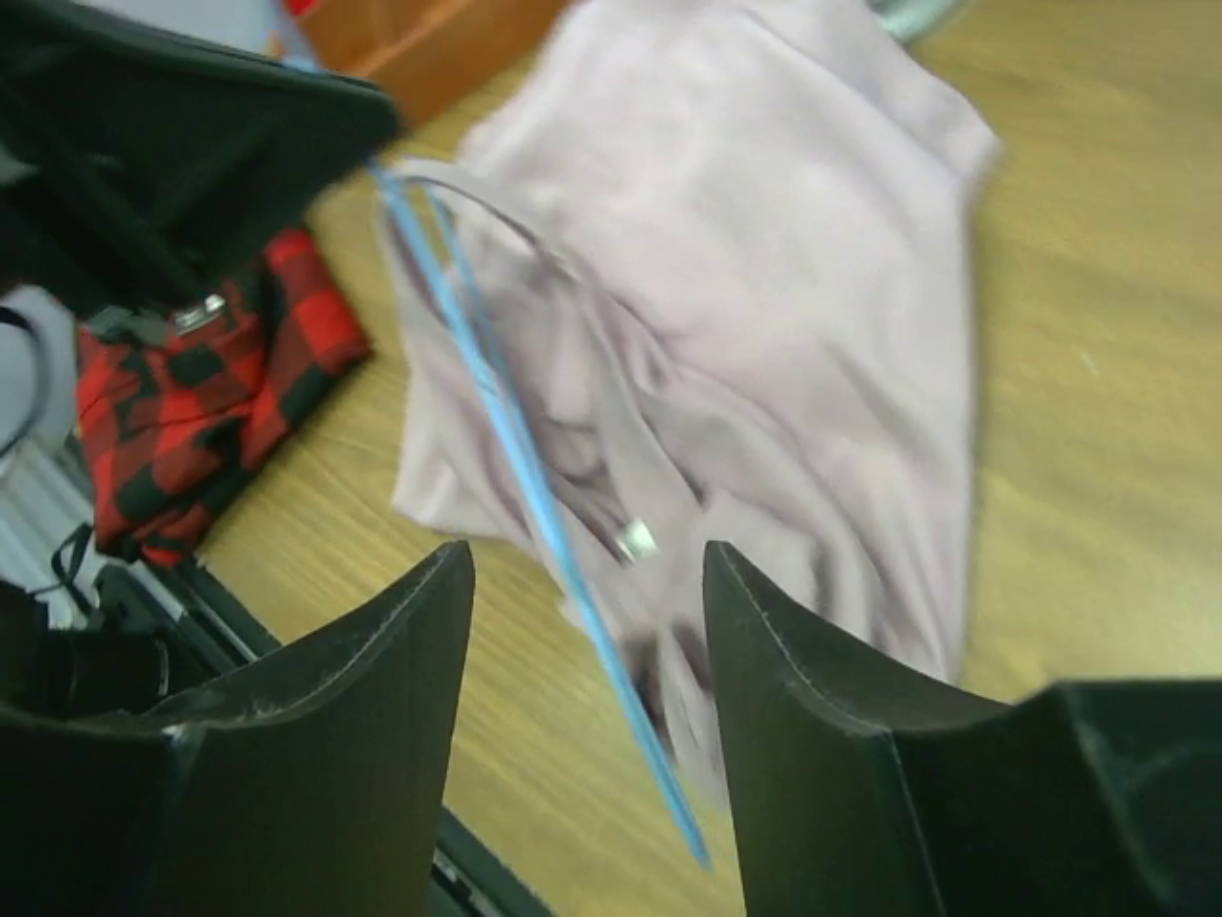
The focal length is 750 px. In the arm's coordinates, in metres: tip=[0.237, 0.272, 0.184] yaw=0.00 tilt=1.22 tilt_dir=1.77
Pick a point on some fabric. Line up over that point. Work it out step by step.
Fabric: pixel (732, 310)
Going straight down, the gripper lands at: (806, 626)
Gap right in the picture ≈ -0.020 m
Gap up in the picture ≈ 0.140 m
Picture right, in the arm's axes = (cos(yaw), sin(yaw)) = (cos(0.00), sin(0.00)) = (1.000, 0.000)
Picture up, in the arm's axes = (-sin(yaw), cos(yaw)) = (0.000, 1.000)
Move = gap right * picture right + gap up * picture up = -0.020 * (1.000, 0.000) + 0.140 * (0.000, 1.000) = (-0.020, 0.140) m
Target = tip + move = (0.237, 0.272) + (-0.020, 0.140) = (0.217, 0.412) m
Distance to move = sqrt((-0.020)^2 + 0.140^2) = 0.141 m
Lined up before the move (within 0.02 m)? 0.141 >= 0.02, so no
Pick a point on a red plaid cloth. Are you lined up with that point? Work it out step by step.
Red plaid cloth: pixel (184, 421)
Going straight down, the gripper lands at: (806, 626)
Gap right in the picture ≈ -0.370 m
Gap up in the picture ≈ 0.141 m
Picture right, in the arm's axes = (cos(yaw), sin(yaw)) = (cos(0.00), sin(0.00)) = (1.000, 0.000)
Picture up, in the arm's axes = (-sin(yaw), cos(yaw)) = (0.000, 1.000)
Move = gap right * picture right + gap up * picture up = -0.370 * (1.000, 0.000) + 0.141 * (0.000, 1.000) = (-0.370, 0.141) m
Target = tip + move = (0.237, 0.272) + (-0.370, 0.141) = (-0.133, 0.413) m
Distance to move = sqrt((-0.370)^2 + 0.141^2) = 0.396 m
Lined up (within 0.02 m)? 0.396 >= 0.02, so no
